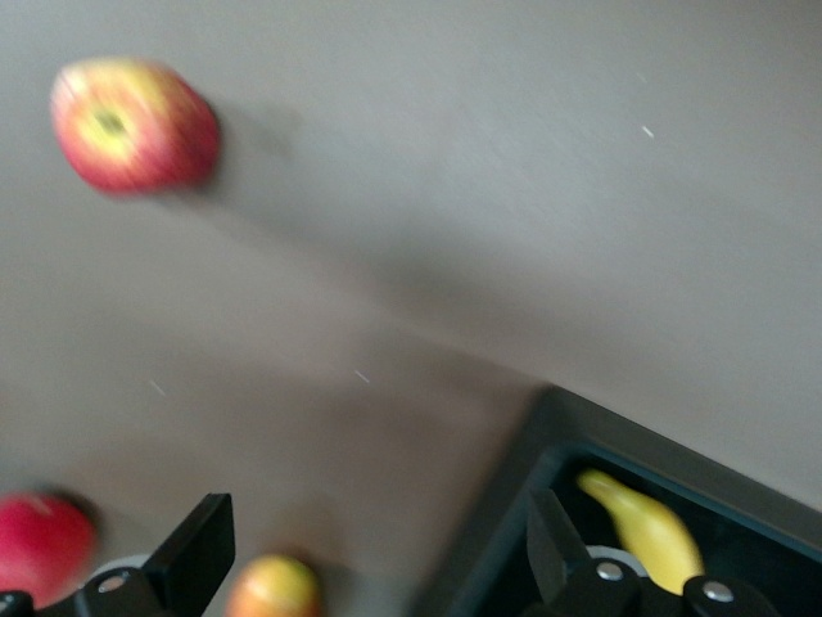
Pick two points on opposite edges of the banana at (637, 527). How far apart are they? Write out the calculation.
Actual size ≈ 3.6 cm
Opposite edges: (620, 543), (663, 504)
Size in pixels = √((663 - 620)² + (543 - 504)²) = 58 px
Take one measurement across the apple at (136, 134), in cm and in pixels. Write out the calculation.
Actual size ≈ 6.5 cm
Opposite edges: (130, 60), (142, 193)
Size in pixels = √((142 - 130)² + (193 - 60)²) = 134 px
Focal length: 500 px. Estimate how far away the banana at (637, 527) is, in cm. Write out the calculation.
Depth = focal length · actual size / size in pixels = 500 · 3.6 / 58 = 31.0 cm
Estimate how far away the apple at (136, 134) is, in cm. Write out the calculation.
Depth = focal length · actual size / size in pixels = 500 · 6.5 / 134 = 24.3 cm
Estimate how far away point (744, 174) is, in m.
0.278
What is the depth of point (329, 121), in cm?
29.2
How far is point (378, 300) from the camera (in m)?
0.314
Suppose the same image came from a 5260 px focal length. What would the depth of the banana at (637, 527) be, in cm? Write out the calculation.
Depth = focal length · actual size / size in pixels = 5260 · 3.6 / 58 = 326.5 cm
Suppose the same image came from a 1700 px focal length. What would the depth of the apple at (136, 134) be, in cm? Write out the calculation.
Depth = focal length · actual size / size in pixels = 1700 · 6.5 / 134 = 82.5 cm
